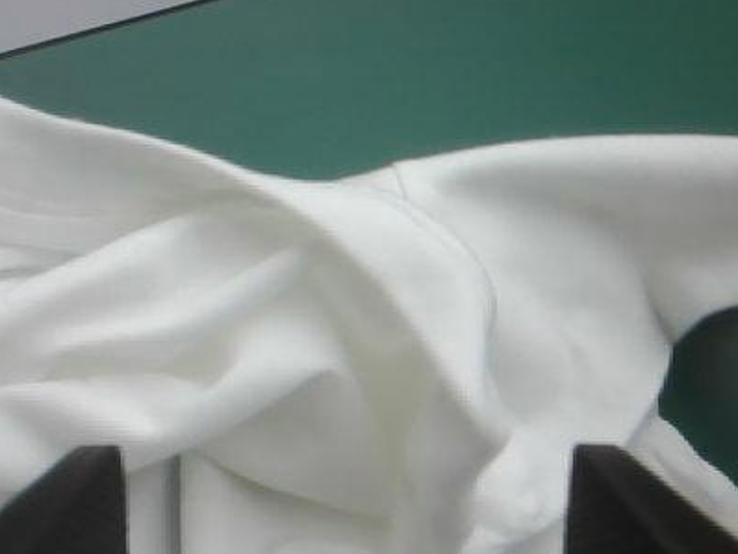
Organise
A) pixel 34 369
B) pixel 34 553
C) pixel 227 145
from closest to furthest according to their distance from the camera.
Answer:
pixel 34 553 → pixel 34 369 → pixel 227 145

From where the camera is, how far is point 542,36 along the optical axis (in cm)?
34.6

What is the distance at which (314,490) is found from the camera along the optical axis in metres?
0.22

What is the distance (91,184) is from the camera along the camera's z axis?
0.799 ft

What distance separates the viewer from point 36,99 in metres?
0.26

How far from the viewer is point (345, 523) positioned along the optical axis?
0.725 ft

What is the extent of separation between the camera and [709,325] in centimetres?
29.6

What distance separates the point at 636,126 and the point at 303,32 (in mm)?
125

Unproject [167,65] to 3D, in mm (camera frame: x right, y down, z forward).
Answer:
(-62, -65, 282)

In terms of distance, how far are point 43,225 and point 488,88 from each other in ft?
0.53

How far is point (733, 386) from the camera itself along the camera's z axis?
28.6 cm

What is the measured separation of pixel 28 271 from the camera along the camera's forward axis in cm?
23.2

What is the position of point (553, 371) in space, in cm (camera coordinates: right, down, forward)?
(5.1, 2.6, 25.6)

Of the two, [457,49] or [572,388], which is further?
[457,49]

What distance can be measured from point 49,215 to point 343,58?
0.12 meters

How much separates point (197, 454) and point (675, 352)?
151mm

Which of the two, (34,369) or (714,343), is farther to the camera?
(714,343)

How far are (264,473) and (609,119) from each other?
0.19 m

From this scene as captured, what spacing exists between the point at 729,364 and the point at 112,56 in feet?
0.70

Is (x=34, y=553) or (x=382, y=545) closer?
(x=34, y=553)

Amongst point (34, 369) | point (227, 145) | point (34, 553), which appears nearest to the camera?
point (34, 553)

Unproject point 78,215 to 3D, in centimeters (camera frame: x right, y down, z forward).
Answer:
(-7.7, -1.6, 24.2)

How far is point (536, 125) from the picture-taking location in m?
0.32
